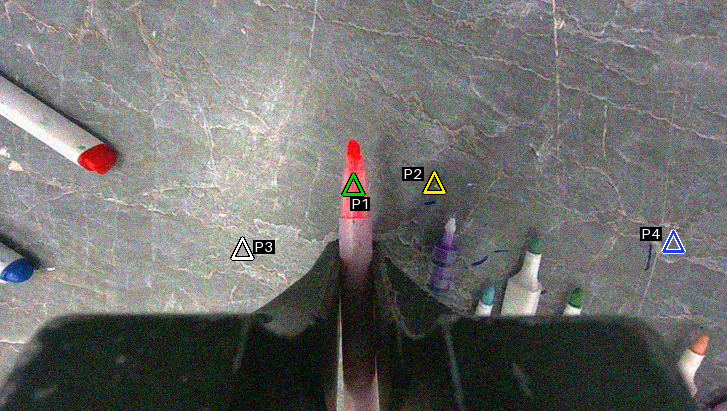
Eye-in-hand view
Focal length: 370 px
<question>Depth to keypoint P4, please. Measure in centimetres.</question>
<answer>13.9 centimetres</answer>
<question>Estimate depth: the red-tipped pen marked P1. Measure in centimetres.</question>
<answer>12.3 centimetres</answer>
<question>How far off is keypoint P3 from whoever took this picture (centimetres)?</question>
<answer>16.1 centimetres</answer>
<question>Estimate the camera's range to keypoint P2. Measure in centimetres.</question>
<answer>14.4 centimetres</answer>
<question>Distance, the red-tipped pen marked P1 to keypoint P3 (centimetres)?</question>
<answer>6.7 centimetres</answer>
